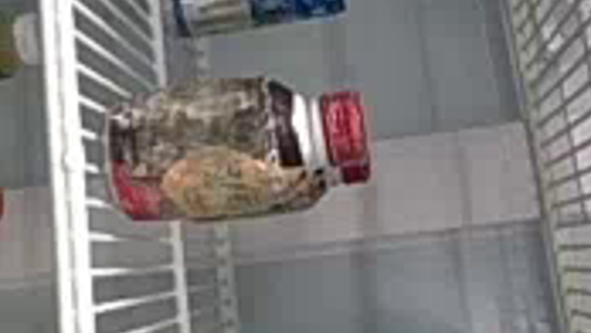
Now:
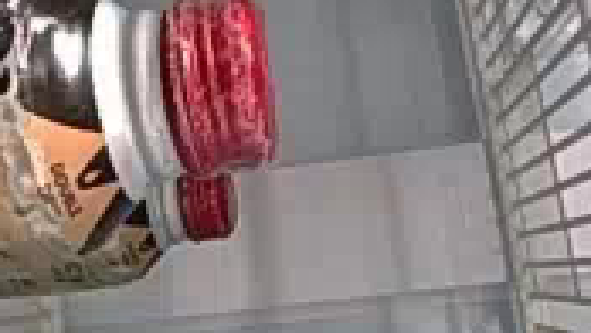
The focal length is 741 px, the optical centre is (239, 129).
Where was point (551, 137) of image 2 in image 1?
[569, 118]
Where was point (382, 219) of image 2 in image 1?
[452, 175]
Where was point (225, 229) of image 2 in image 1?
[366, 175]
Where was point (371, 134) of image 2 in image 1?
[444, 116]
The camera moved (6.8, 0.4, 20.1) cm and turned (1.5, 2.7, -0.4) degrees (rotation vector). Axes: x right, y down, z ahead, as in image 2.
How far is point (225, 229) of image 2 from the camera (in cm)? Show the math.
Match in image 1: (366, 175)
Lens distortion: small
Without the rotation = (366, 175) rotated by (-1.5, -2.7, 0.4) degrees = (330, 195)
Disparity in x = 330 − 225 = 105 px
Pixels from centre = 330 − 239 = 91 px
Depth = (focal length × move right − pixels from centre × move ahead) ÷ disparity = (741 × 6.8 − 91 × 20.1) ÷ 105 = (5038.8 − 1829.1) ÷ 105 = 3209.7 ÷ 105 = 30.6 cm
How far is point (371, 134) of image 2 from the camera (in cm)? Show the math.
Match in image 1: (444, 116)
Lens distortion: small
Without the rotation = (444, 116) rotated by (-1.5, -2.7, 0.4) degrees = (407, 137)
Disparity in x = 407 − 371 = 36 px
Pixels from centre = 407 − 239 = 168 px
Depth = (focal length × move right − pixels from centre × move ahead) ÷ disparity = (741 × 6.8 − 168 × 20.1) ÷ 36 = (5038.8 − 3376.8) ÷ 36 = 1662 ÷ 36 = 46.2 cm
